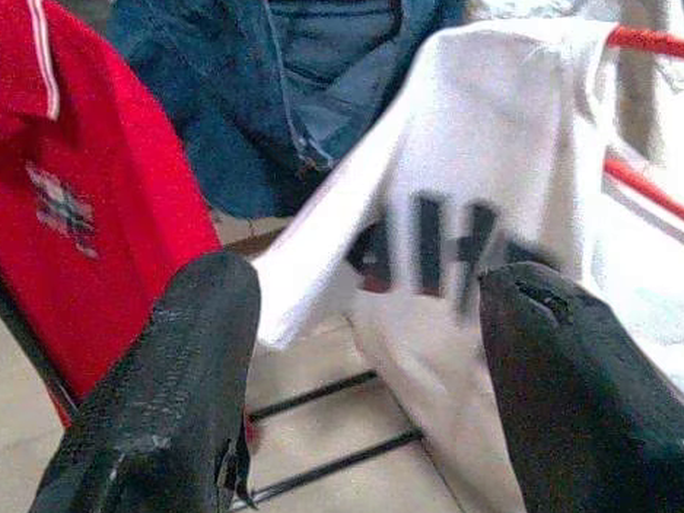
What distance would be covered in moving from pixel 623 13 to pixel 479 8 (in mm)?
120

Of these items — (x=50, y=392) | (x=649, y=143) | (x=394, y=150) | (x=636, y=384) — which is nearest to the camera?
(x=636, y=384)

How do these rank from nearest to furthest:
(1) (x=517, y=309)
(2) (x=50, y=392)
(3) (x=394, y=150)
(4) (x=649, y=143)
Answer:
(1) (x=517, y=309), (3) (x=394, y=150), (4) (x=649, y=143), (2) (x=50, y=392)

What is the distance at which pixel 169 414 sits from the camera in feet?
0.20

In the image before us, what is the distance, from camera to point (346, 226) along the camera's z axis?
0.40m

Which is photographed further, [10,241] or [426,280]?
[10,241]

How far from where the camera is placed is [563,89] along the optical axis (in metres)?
0.30

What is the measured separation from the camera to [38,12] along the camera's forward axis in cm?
39.2

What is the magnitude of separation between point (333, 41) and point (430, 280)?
0.29 meters

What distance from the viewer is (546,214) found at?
1.011 ft

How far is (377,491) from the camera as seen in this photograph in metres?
0.91

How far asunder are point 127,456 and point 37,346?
2.272ft

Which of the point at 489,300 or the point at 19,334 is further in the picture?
the point at 19,334

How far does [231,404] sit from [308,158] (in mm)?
499

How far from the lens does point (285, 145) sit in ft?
1.83

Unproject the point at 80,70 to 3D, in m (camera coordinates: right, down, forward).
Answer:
(-0.186, -0.133, 0.411)

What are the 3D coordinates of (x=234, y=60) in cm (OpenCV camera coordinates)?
(-11.0, -20.0, 59.3)

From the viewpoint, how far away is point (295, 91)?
2.090 ft

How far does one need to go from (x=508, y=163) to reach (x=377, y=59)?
259 millimetres

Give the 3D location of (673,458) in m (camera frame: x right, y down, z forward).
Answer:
(0.033, 0.020, 0.060)

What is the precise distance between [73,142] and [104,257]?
0.378 ft

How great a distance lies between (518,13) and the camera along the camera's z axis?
522 mm
